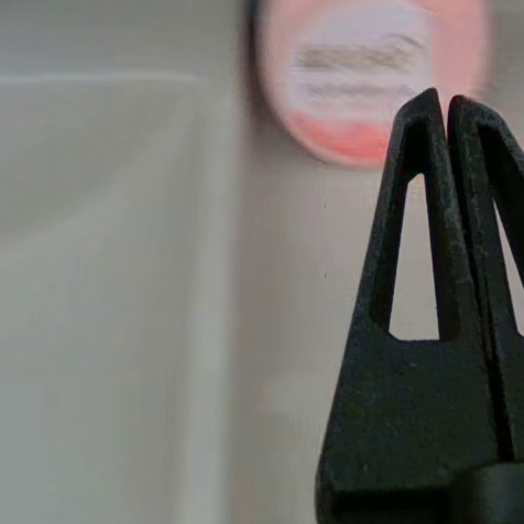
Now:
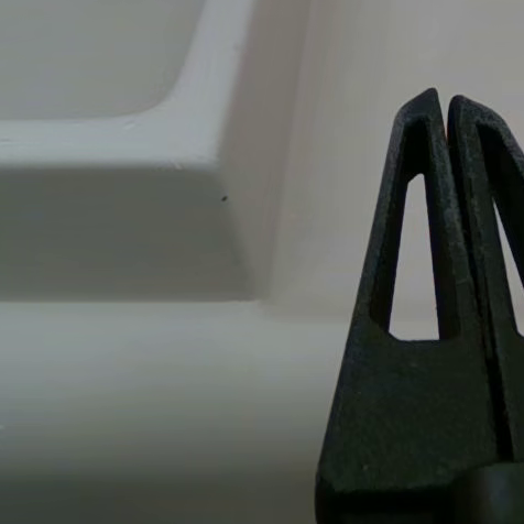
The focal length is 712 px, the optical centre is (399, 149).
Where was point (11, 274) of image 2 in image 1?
out of view
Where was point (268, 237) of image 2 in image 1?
out of view
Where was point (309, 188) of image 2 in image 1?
out of view
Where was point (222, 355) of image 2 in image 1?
out of view
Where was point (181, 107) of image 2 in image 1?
out of view
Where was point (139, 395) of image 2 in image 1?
out of view
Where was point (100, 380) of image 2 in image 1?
out of view
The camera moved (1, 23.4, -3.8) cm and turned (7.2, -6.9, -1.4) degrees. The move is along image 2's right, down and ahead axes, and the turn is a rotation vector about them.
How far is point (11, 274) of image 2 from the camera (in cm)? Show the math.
Same point in image 1: out of view, so can't triangulate
Depth ≈ 19.8 cm
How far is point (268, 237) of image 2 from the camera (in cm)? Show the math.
Same point in image 1: out of view, so can't triangulate
Depth ≈ 21.7 cm
